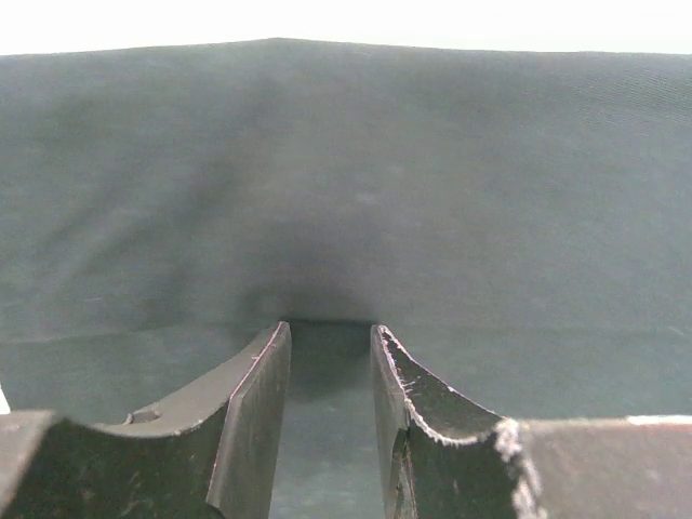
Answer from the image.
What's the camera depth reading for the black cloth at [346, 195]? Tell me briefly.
Its depth is about 14.5 cm.
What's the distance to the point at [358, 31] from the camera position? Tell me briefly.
Roughly 12.9 cm.
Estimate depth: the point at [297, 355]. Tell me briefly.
Depth: 16.0 cm.
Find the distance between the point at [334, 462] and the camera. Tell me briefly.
I'd estimate 17.4 cm.
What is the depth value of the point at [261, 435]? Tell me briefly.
Somewhere near 9.8 cm.
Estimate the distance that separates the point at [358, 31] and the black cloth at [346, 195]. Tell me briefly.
5.1 cm
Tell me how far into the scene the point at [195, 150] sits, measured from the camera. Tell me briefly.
Approximately 13.7 cm.
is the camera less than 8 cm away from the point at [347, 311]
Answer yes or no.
no
